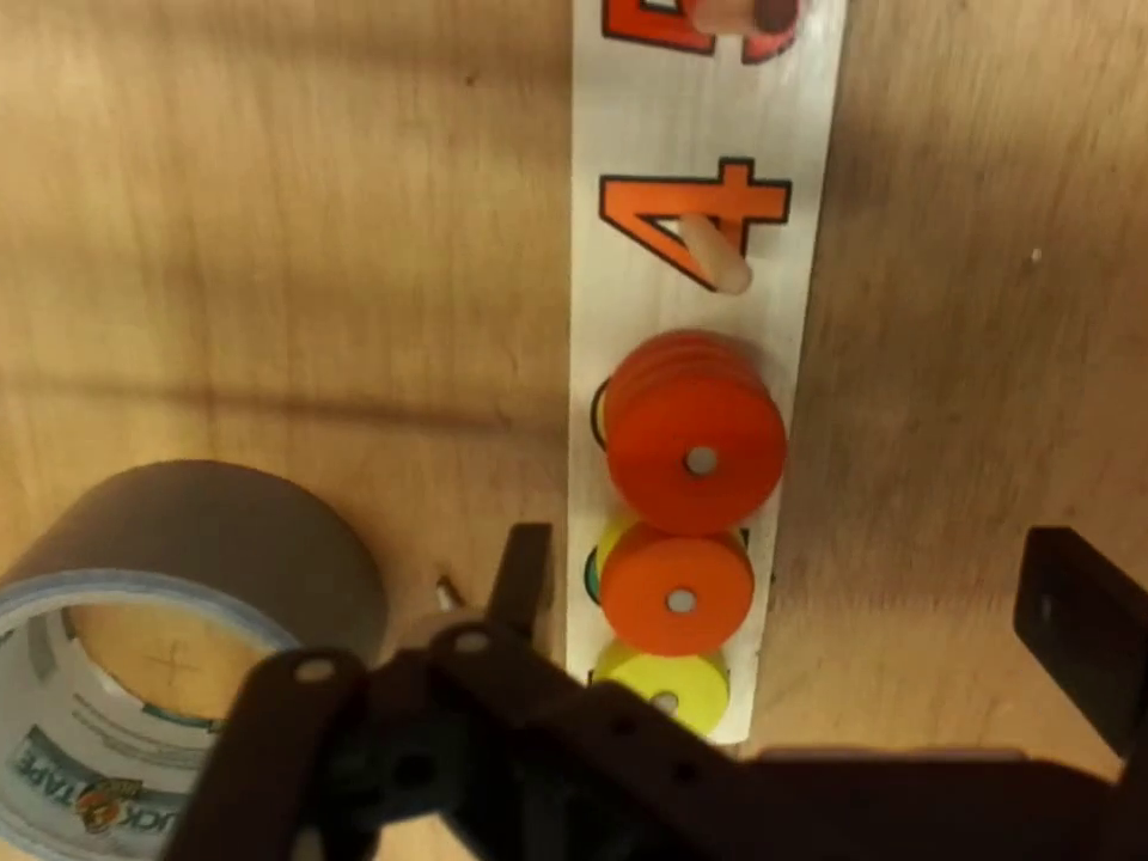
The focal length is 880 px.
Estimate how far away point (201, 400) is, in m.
0.210
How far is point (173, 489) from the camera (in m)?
0.205
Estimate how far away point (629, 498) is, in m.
0.185
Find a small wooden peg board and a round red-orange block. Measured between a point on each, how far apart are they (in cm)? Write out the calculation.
Small wooden peg board: at (702, 109), depth ≈ 18.9 cm
Round red-orange block: at (676, 584), depth ≈ 20.4 cm
Offset in the image plane ≈ 10.5 cm
Depth offset = 20.4 - 18.9 = 1.5 cm
Distance = sqrt(offset in the image plane^2 + depth offset^2) = sqrt(10.5^2 + 1.5^2) = 10.6 cm
